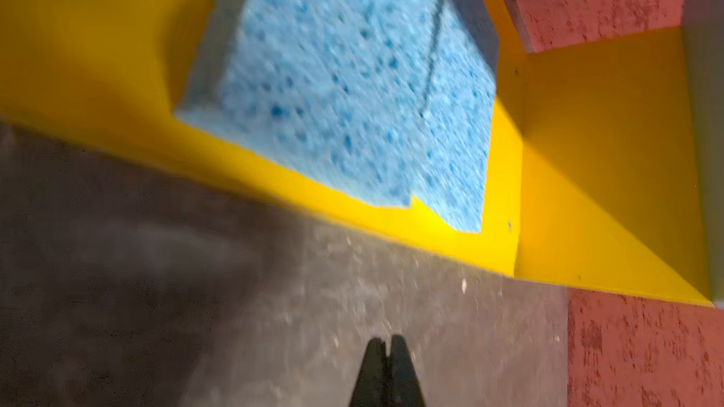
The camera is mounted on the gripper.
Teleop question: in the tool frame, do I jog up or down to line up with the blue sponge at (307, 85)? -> up
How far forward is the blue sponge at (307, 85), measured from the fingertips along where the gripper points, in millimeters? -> 24 millimeters
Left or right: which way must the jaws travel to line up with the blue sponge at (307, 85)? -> left
